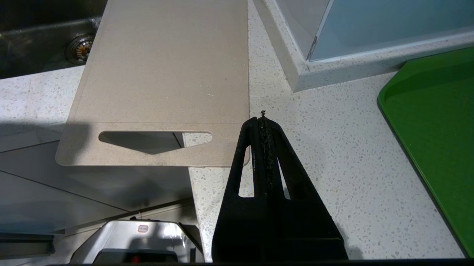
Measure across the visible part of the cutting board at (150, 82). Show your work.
Real span ≈ 24.8 cm
Edge pixels: (79, 82), (248, 83)
Apparent span = √((248 − 79)² + (83 − 82)²) = 169 px
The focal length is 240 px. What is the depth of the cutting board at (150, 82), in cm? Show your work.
Distance from the camera = focal length × real span / apparent span = 240 × 24.8 / 169 = 35.2 cm
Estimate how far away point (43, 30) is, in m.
0.686
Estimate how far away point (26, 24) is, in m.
0.667
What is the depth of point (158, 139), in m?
0.321
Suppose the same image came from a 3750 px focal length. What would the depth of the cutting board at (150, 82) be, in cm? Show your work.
Distance from the camera = focal length × real span / apparent span = 3750 × 24.8 / 169 = 550.3 cm
